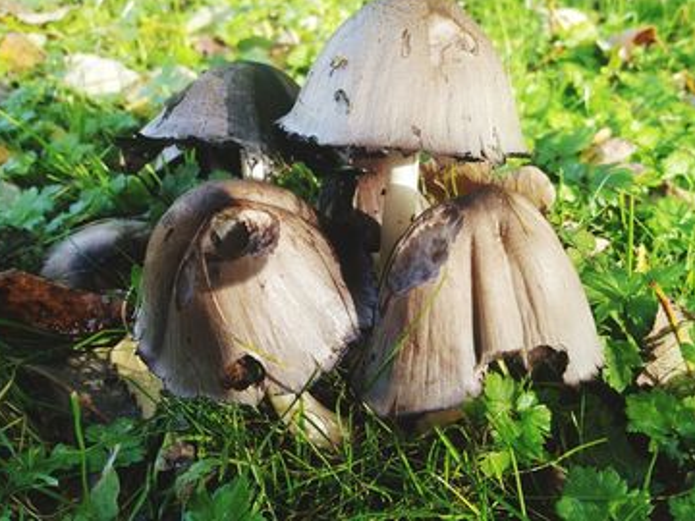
closer to camera (the fallen leaf at pixel (47,303) vs the green leaf at pixel (516,417)) = the green leaf
additional distance the mushroom stem at pixel (398,201) beyond pixel (197,311) = 5.3 cm
nearer of pixel (251,109) and pixel (56,170) = pixel (251,109)
lens-to-pixel (452,29) distance = 30.0 cm
distance between the fallen leaf at pixel (47,303) and the green leaf at pixel (516,417) = 14.2 cm
